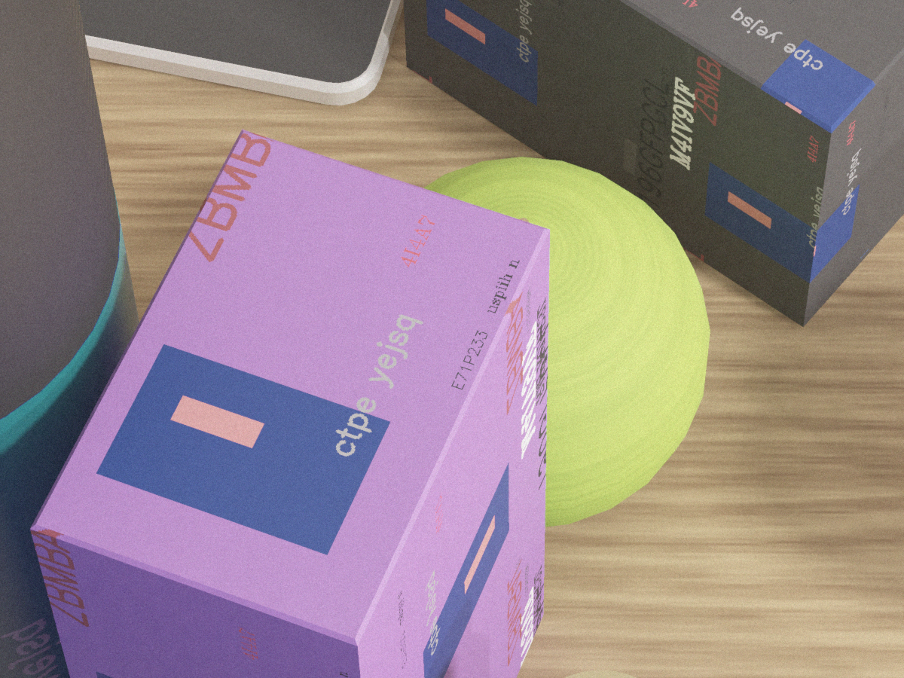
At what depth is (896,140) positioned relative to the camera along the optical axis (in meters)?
0.730

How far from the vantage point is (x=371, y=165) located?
781 millimetres

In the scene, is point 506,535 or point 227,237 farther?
point 506,535

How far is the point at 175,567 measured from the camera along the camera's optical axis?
548mm

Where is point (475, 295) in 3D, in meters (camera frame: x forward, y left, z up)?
(0.576, -0.004, 0.008)

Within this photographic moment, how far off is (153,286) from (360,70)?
75mm

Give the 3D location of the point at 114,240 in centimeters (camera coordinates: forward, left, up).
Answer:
(57.8, 6.0, 1.8)

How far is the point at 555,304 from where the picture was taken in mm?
672

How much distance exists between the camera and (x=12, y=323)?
1.794ft

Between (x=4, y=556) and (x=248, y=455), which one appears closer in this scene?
(x=248, y=455)

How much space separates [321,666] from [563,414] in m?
0.133

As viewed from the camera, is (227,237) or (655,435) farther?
(655,435)

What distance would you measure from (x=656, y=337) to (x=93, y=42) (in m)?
0.187

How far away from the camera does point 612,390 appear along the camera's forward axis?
26.56 inches

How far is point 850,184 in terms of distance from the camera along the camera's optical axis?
28.34 inches

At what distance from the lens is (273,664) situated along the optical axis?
1.841 feet

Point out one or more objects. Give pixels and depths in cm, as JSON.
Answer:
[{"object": "box", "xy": [316, 442], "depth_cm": 56.1}]

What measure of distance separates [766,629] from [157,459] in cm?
20.1
